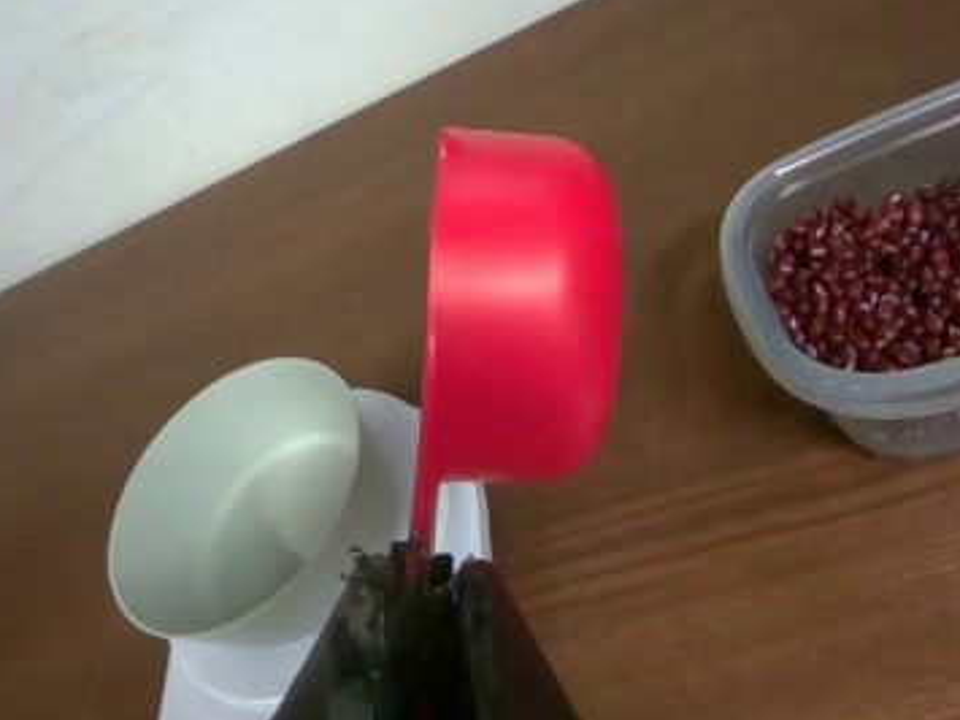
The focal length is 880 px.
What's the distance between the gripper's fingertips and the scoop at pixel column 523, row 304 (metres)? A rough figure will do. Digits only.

0.03

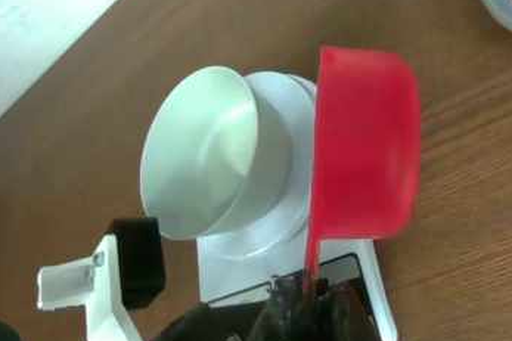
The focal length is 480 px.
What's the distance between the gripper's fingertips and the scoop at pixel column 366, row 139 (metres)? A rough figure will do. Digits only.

0.03

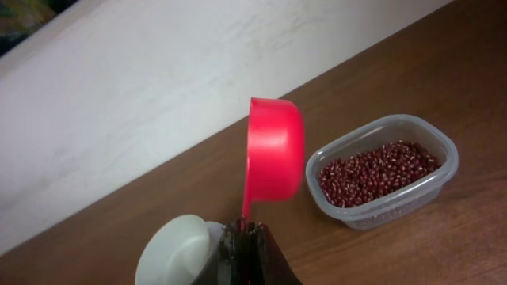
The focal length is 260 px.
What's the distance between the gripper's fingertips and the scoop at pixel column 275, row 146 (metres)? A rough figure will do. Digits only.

0.04

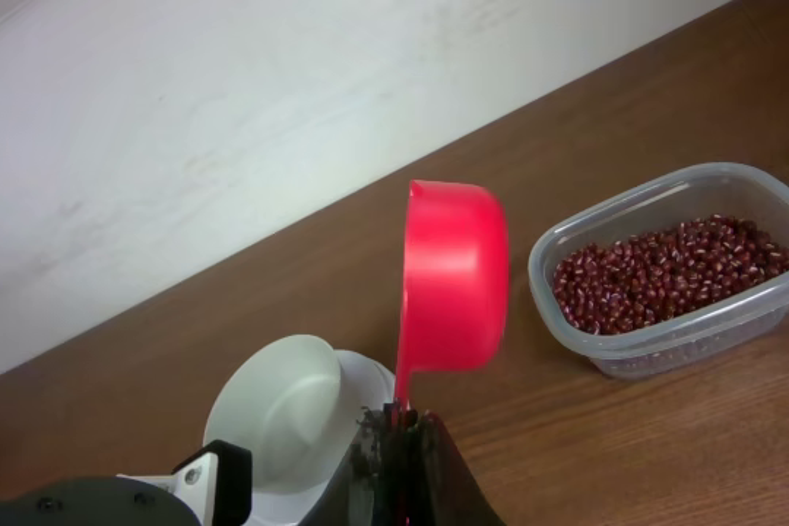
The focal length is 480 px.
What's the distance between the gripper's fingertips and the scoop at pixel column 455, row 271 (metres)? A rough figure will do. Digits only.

0.03

